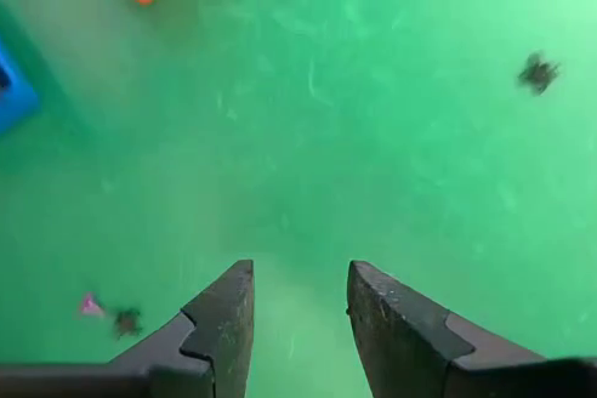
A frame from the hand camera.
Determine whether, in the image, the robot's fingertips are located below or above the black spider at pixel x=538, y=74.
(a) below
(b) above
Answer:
a
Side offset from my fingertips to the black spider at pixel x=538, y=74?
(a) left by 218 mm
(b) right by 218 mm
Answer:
b
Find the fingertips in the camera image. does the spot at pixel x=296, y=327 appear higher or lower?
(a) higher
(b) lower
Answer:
b
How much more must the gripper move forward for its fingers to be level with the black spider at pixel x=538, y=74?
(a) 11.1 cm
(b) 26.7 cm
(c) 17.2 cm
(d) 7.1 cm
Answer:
b
